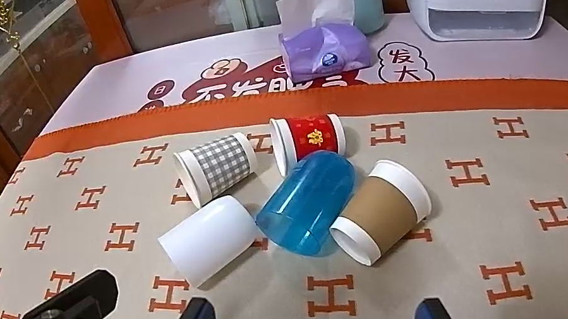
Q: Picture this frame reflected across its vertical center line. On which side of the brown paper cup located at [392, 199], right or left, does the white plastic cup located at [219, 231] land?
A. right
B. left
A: A. right
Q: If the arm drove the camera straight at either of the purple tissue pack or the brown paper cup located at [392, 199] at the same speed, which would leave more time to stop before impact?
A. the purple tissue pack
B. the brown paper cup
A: A. the purple tissue pack
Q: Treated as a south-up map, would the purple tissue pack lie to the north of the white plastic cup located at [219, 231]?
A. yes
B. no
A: B. no
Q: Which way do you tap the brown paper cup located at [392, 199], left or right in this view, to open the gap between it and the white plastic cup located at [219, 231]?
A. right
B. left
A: A. right
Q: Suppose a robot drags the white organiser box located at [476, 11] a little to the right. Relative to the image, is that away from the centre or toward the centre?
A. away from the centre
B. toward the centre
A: A. away from the centre
